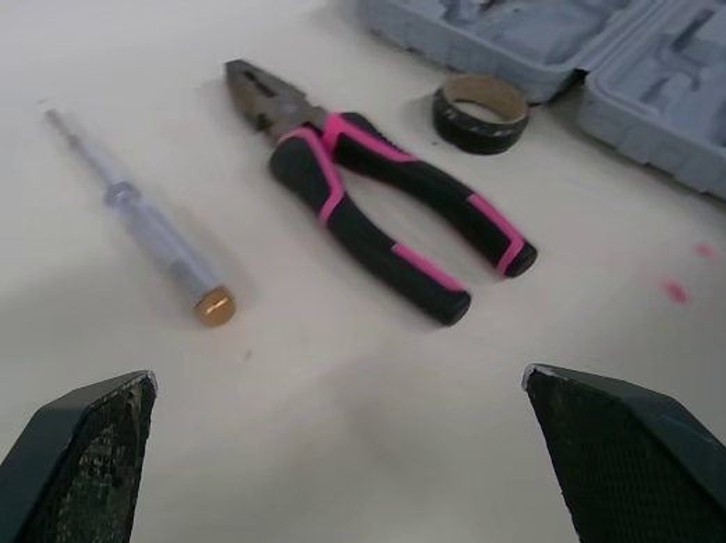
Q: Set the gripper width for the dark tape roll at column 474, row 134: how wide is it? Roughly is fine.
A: 4 cm
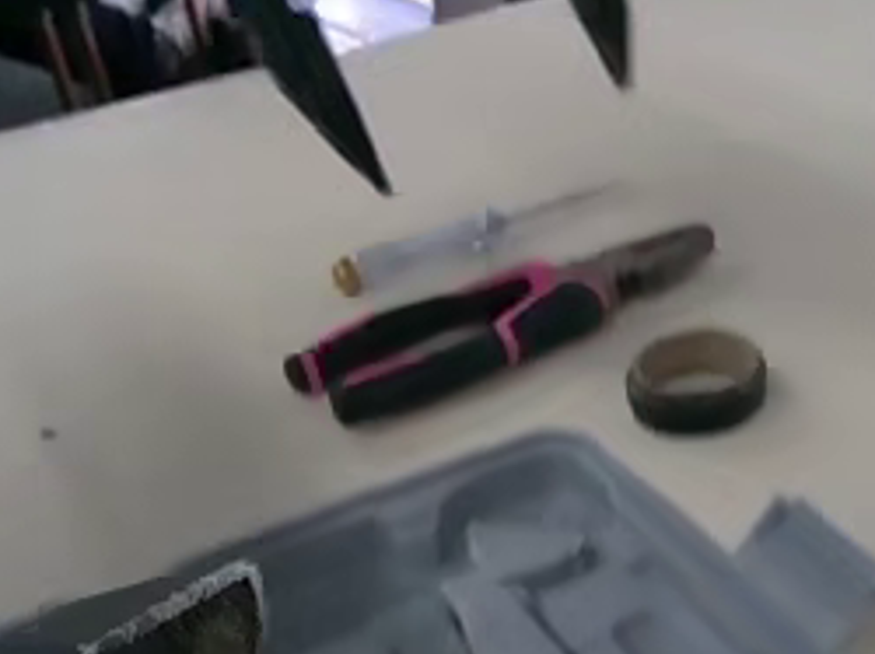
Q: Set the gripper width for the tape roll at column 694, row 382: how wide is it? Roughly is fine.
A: 4 cm
